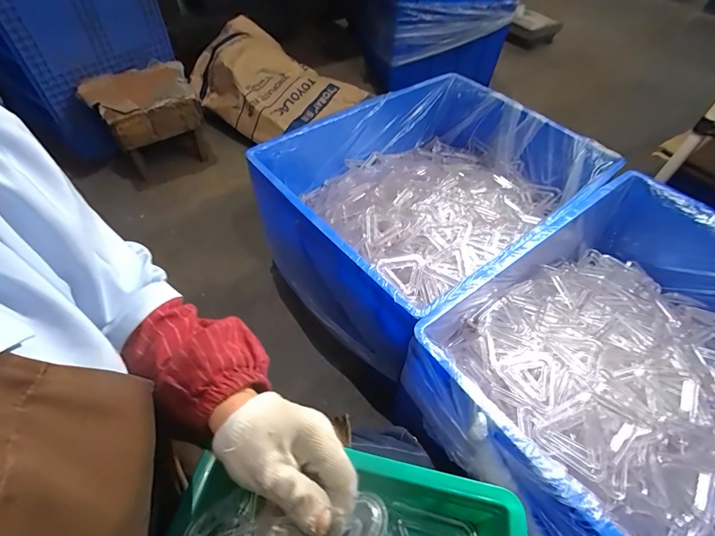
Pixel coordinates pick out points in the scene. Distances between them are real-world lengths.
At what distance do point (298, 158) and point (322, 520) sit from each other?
0.873m

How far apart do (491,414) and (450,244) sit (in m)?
0.372

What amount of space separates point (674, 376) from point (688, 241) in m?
0.354

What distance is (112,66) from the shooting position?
1373mm

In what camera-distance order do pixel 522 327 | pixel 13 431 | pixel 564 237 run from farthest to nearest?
pixel 564 237
pixel 522 327
pixel 13 431

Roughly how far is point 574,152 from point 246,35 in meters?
1.457

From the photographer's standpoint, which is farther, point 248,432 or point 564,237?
point 564,237

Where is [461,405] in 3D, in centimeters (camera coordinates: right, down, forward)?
(14.2, 18.8, 50.4)

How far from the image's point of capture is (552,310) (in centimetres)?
68.8

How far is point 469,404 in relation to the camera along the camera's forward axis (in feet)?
1.620

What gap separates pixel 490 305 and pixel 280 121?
46.39 inches

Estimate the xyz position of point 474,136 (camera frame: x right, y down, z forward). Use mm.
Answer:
(380, -427, 1197)

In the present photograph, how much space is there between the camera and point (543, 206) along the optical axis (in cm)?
100.6

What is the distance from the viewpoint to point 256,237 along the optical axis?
1.219m

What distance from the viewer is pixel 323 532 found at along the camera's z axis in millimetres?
225

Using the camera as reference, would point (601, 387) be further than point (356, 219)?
No

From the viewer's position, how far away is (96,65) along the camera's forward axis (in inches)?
53.30

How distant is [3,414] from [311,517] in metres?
0.166

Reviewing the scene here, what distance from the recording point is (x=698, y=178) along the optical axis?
2.823 ft

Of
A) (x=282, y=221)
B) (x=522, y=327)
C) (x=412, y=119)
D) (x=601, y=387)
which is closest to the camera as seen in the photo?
(x=601, y=387)

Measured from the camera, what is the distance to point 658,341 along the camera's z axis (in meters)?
0.668

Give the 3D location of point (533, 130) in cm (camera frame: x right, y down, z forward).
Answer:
(49.1, -38.5, 102.8)

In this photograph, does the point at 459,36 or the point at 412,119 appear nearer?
the point at 412,119
